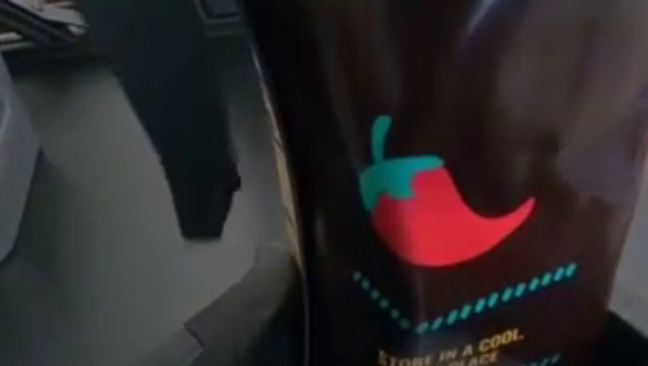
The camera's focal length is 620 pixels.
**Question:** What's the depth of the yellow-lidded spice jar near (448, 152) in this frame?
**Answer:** 5.9 centimeters

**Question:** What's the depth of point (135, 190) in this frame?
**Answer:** 42.7 centimeters

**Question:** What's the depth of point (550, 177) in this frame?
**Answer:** 6.2 centimeters

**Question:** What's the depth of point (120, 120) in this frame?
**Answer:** 47.8 centimeters

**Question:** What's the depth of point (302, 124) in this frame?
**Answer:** 6.3 centimeters

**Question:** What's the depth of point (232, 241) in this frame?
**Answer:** 38.9 centimeters

